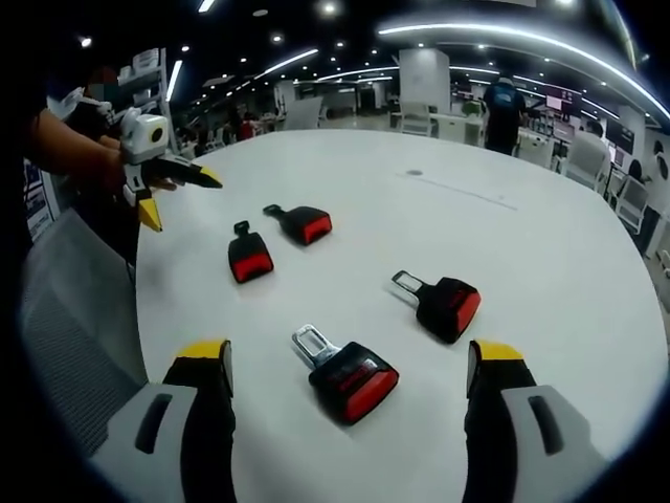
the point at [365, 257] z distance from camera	0.281 m
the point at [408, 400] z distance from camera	0.133 m
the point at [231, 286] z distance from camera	0.250 m
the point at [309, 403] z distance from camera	0.137 m
